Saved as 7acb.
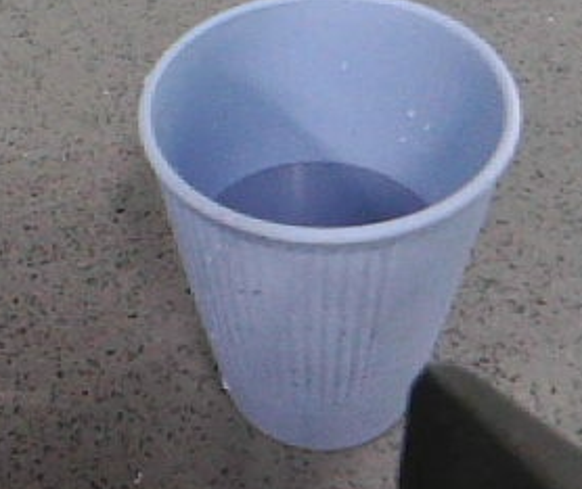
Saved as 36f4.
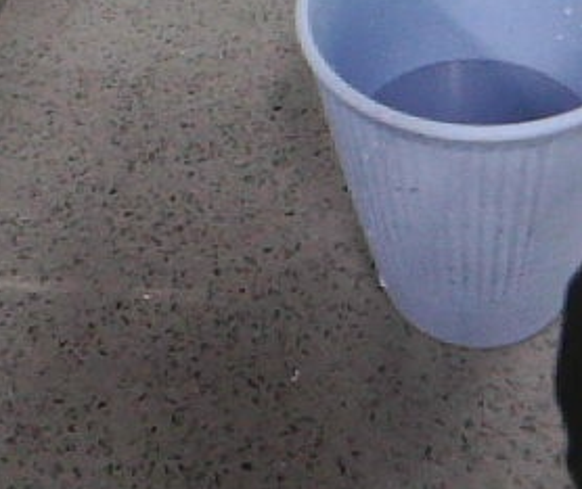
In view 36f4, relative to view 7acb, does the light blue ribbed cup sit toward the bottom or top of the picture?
top
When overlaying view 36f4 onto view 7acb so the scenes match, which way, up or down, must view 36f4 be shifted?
down
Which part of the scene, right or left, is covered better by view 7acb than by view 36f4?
right
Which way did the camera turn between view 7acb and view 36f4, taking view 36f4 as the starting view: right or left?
right
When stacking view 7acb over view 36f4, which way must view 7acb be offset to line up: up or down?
up
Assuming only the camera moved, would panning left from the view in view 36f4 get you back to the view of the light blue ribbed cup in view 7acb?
no
